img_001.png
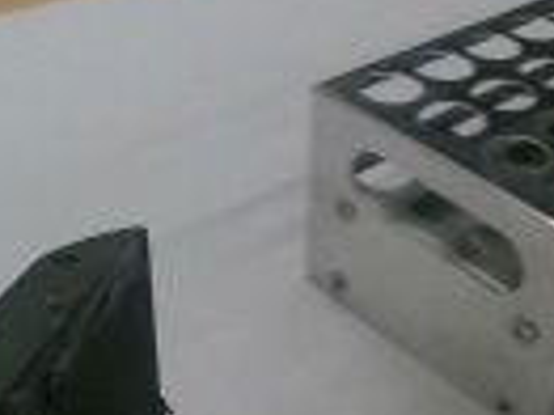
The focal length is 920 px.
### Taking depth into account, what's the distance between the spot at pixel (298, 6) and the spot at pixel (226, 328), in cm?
24.8cm

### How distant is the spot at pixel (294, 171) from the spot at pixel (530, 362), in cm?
Just about 15.0cm.

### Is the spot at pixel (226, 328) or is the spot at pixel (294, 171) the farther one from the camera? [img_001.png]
The spot at pixel (294, 171) is further away.

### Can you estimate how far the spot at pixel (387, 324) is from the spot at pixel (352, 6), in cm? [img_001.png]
25.4cm

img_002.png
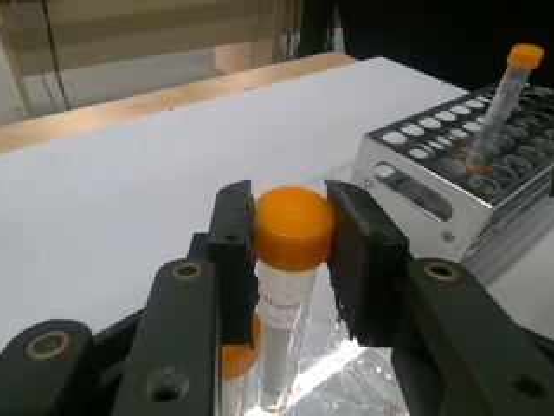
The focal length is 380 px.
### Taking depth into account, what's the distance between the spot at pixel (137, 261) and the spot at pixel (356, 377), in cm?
About 16.4cm, straight-line.

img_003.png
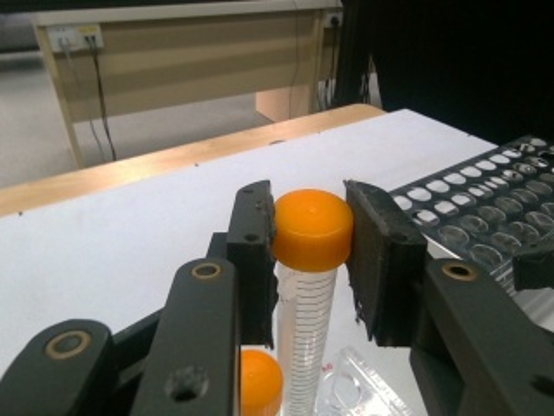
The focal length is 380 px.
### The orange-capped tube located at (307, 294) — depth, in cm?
Roughly 10.5cm from the viewpoint.

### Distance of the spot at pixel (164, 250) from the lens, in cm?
It's 34.2cm away.

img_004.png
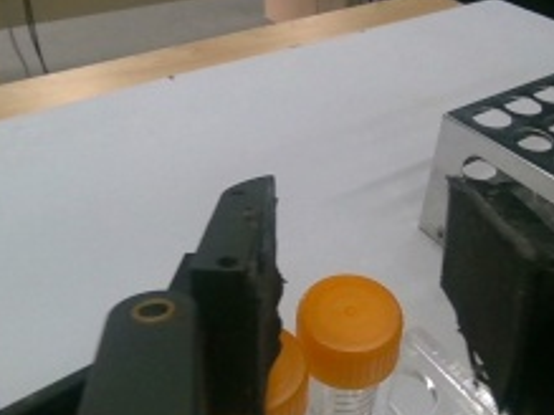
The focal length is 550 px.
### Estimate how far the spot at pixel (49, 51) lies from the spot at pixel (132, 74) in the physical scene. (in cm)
Roughly 179.2cm.

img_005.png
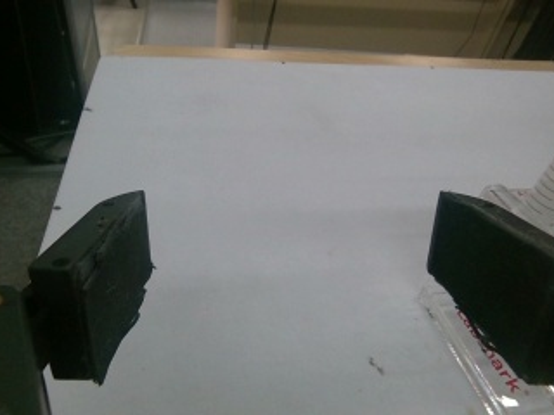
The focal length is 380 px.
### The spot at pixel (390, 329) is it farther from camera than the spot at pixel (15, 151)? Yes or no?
No

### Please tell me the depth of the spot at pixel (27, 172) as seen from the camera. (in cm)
The camera is 124.5cm from the spot at pixel (27, 172).

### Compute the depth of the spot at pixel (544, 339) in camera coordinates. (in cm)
It's roughly 7.3cm from the lens.

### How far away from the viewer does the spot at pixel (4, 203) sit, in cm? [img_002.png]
I'd estimate 29.4cm.

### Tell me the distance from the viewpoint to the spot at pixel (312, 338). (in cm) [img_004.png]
I'd estimate 10.1cm.

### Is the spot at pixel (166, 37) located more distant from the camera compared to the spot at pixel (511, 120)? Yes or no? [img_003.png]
Yes

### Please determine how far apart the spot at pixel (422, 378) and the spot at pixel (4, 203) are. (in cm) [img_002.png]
Just about 33.9cm.

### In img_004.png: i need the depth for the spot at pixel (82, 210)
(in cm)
I'd say 31.7cm.

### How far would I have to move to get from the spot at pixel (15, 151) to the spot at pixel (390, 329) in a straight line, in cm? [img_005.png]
Best guess: 140.0cm.

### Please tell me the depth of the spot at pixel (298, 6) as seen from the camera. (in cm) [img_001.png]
Close to 49.2cm.

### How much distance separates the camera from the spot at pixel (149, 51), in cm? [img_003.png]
It's 143.3cm away.

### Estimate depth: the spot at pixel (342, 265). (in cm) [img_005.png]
It's roughly 20.9cm from the lens.

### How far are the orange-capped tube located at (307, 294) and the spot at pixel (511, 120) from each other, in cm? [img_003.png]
Estimated: 125.2cm.

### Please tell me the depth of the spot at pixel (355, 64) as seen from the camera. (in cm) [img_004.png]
About 47.2cm from the camera.

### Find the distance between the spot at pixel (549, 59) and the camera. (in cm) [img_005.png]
Approximately 142.9cm.

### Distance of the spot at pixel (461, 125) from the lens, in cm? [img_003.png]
127.8cm.

